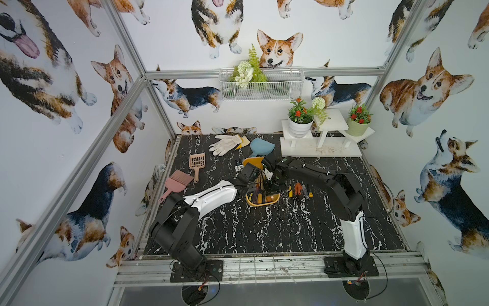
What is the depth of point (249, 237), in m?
0.836
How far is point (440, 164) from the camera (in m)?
0.700
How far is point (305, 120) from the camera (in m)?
0.936
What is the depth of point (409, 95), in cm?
84.2
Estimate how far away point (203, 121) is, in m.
1.205
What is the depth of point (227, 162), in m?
1.102
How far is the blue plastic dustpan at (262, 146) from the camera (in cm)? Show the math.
Endpoints: (250, 146), (274, 146)
True size ≈ 15.1 cm
Apparent size = 274 − 250 = 24 px
Focal length ≈ 190 px
Depth = focal length × true size / apparent size = 190 × 15.1 / 24 = 119.5 cm
